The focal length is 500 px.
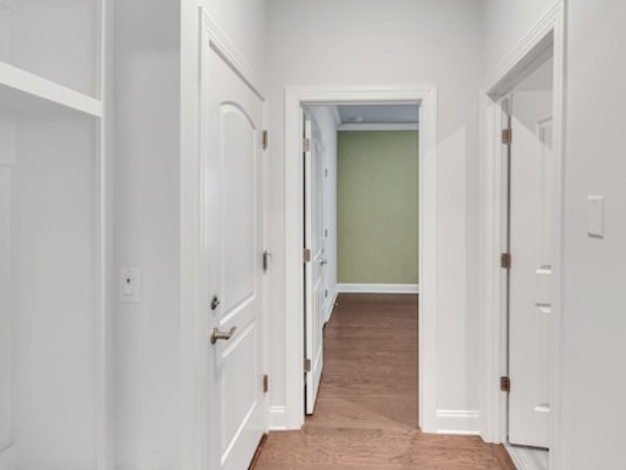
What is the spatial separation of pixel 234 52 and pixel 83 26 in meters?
0.73

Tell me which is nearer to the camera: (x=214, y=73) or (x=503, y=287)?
(x=214, y=73)

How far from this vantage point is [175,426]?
59.5 inches

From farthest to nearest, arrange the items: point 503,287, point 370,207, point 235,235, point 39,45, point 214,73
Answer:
point 370,207, point 503,287, point 235,235, point 214,73, point 39,45

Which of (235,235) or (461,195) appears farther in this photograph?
(461,195)

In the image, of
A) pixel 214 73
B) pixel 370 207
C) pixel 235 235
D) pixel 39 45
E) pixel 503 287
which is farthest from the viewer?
pixel 370 207

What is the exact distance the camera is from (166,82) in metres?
1.47

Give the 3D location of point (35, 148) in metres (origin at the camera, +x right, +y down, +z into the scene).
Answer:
(-0.80, -0.25, 1.43)

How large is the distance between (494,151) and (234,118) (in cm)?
138

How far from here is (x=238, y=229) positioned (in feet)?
7.21

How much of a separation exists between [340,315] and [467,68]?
3723 mm

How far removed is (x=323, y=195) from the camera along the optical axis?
508cm

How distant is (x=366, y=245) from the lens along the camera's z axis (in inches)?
294

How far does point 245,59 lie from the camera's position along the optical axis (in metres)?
2.26

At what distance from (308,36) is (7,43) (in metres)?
1.75

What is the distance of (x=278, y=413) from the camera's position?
2.89 meters

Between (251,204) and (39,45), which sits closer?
(39,45)

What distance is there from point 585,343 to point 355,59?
1.90 metres

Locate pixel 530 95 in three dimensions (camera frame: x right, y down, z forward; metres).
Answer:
(1.08, -0.70, 2.47)

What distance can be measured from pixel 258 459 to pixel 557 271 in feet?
5.63

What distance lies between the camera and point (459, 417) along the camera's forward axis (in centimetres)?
282

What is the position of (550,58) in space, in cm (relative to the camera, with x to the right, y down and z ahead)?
(99, -74, 207)

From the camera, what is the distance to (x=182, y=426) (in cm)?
152
